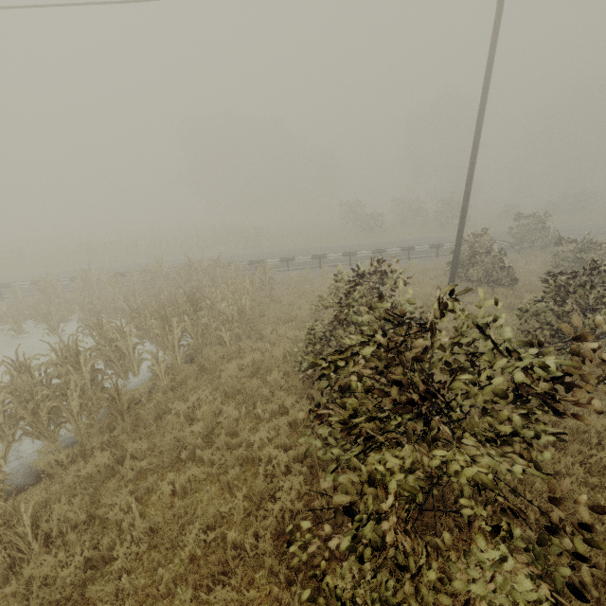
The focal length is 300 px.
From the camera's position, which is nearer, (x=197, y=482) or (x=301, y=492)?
(x=301, y=492)

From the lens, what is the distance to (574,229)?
86.2 ft

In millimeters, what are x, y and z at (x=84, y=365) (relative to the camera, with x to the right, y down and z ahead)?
(-5242, 1512, 7277)

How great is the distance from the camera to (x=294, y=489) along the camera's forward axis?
4.70 m

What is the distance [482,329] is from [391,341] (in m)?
1.18

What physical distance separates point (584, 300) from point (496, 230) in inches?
1016

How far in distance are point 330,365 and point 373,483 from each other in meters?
1.29

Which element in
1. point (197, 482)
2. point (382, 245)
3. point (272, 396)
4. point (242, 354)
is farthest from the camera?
point (382, 245)

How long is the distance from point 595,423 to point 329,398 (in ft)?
16.6

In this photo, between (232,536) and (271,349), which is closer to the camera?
(232,536)

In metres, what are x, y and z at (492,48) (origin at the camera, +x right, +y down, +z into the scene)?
(6.65, -8.91, 10.62)

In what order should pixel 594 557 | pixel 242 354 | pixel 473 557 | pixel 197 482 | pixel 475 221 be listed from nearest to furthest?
pixel 473 557 → pixel 594 557 → pixel 197 482 → pixel 242 354 → pixel 475 221

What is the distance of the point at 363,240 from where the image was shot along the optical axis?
1137 inches

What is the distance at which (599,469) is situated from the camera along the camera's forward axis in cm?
542

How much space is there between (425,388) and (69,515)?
222 inches

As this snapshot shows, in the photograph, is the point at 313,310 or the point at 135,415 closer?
the point at 135,415

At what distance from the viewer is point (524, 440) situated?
10.1 feet

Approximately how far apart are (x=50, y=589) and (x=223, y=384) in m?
4.60
